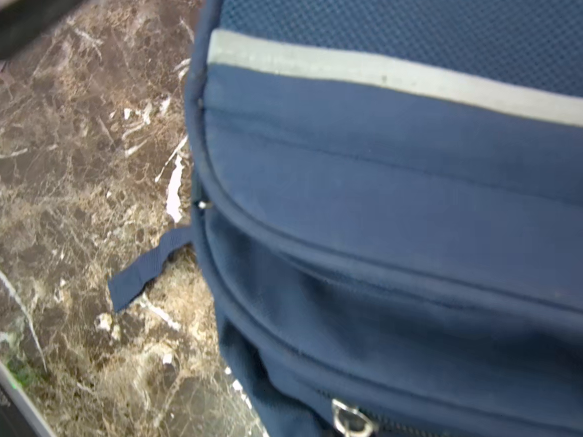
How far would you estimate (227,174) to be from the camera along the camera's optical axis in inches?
3.77

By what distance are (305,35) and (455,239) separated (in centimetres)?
6.7

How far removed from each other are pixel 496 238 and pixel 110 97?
0.352m

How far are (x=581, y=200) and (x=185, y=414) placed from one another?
0.243 m

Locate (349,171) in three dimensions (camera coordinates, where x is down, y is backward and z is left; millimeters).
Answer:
(-11, -87, -15)

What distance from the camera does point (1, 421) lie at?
280 mm

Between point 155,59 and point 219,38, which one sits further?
point 155,59

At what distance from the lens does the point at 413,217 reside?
3.08 inches

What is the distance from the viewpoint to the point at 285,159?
0.095 meters

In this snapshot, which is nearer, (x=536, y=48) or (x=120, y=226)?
(x=536, y=48)

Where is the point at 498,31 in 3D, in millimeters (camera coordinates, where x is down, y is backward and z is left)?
(-46, -82, -54)

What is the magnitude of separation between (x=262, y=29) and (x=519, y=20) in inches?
2.77

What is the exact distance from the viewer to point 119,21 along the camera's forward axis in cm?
35.8

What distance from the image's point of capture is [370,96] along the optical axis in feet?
0.287

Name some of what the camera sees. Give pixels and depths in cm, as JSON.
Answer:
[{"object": "student bag", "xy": [490, 193], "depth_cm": 7.3}]

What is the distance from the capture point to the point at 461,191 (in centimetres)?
7.6

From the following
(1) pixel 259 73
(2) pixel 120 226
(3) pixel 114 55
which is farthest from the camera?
(3) pixel 114 55

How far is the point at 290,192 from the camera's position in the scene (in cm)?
9.0
